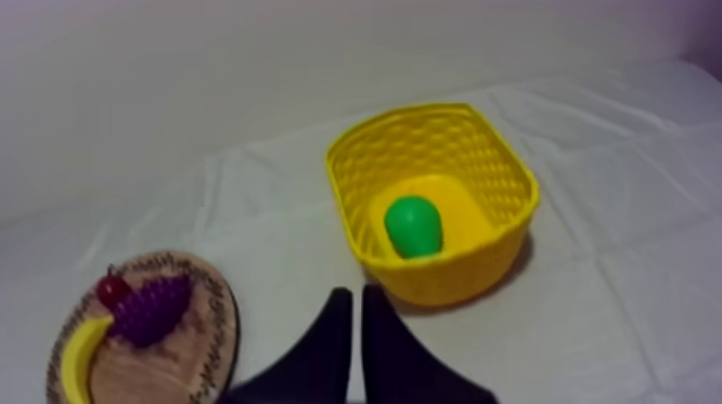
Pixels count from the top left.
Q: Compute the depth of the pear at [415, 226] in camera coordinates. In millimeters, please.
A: 412
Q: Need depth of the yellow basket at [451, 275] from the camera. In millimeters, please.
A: 345
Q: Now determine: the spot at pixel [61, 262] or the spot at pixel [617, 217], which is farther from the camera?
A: spot at pixel [61, 262]
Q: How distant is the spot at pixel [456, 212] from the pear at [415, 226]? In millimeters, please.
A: 93
